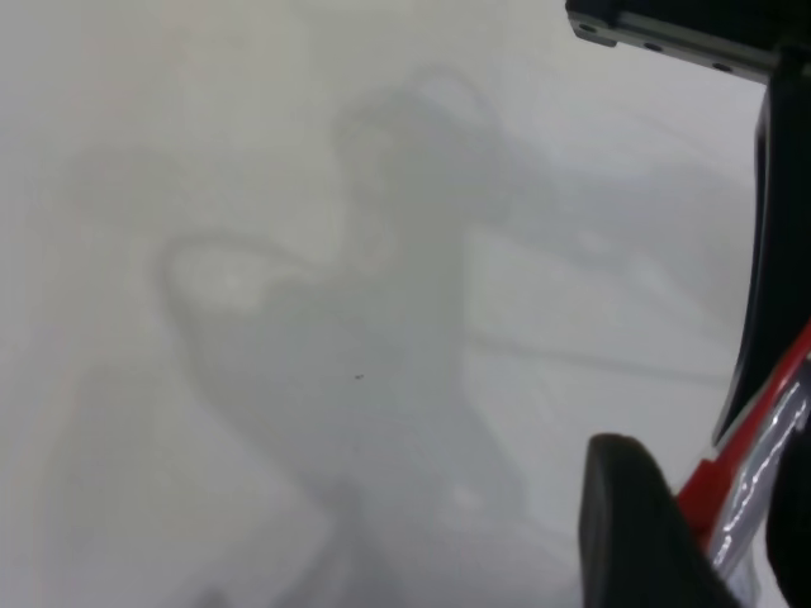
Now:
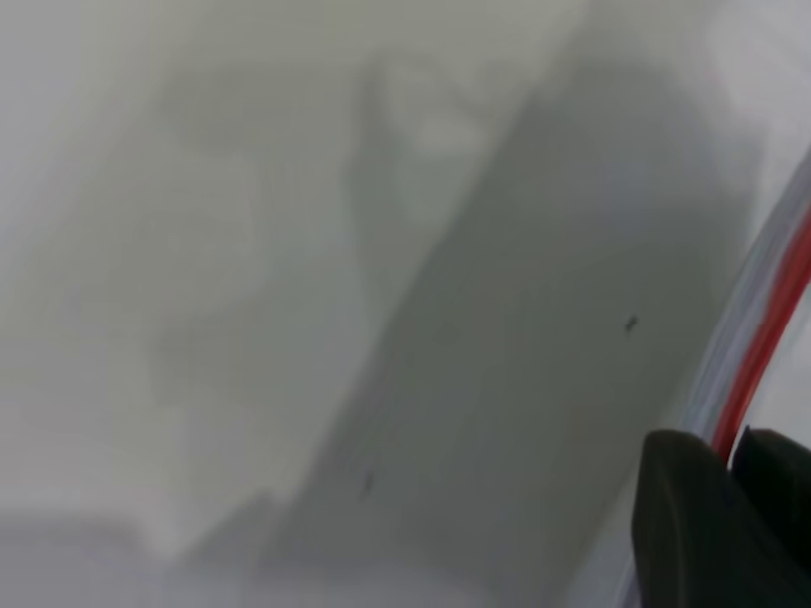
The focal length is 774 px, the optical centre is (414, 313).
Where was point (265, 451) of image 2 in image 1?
out of view
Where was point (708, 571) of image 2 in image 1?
on the gripper
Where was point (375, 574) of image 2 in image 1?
out of view
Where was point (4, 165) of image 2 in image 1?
out of view
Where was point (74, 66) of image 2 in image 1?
out of view
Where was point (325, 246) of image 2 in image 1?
out of view
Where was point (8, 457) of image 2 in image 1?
out of view
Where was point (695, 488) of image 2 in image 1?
on the gripper
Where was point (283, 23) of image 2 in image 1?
out of view
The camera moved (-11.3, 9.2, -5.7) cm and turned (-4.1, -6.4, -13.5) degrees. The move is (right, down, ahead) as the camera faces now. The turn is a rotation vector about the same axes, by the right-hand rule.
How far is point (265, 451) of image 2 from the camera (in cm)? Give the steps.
Same point in image 1: out of view, so can't triangulate
Depth ≈ 24.6 cm
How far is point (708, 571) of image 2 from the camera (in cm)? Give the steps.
Same point in image 1: it moves with the camera, so can't triangulate
Depth ≈ 8.6 cm
